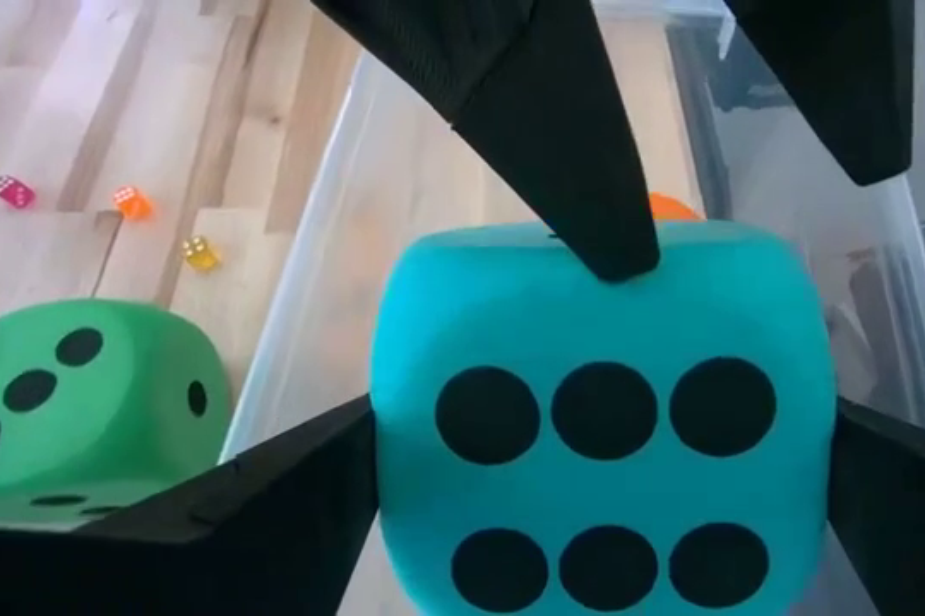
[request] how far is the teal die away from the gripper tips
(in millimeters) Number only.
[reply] 19
